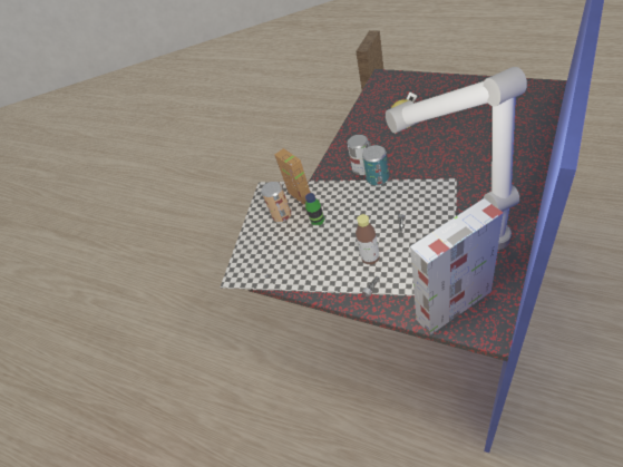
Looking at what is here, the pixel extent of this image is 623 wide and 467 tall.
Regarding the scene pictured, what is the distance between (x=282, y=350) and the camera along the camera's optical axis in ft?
6.773

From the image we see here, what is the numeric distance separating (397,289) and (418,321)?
0.114m

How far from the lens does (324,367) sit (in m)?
1.964

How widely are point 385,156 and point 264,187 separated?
1.249 feet

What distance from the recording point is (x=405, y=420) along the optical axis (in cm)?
174.1

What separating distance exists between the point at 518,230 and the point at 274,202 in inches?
28.03

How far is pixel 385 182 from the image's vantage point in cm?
148.5

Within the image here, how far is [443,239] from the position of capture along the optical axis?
923 millimetres

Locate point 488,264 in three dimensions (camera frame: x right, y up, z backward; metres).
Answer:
(0.414, -0.072, -1.048)

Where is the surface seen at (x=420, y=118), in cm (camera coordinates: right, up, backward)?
(26.2, 27.4, -110.4)

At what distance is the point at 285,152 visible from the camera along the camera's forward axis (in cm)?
143.2

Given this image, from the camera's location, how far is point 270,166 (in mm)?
2922

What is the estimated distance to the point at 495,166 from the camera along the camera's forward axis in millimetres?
1060

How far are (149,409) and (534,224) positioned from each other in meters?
1.732

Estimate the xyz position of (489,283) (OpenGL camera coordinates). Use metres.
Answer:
(0.446, -0.125, -1.119)

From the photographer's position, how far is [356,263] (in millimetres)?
1309

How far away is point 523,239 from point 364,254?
17.28 inches
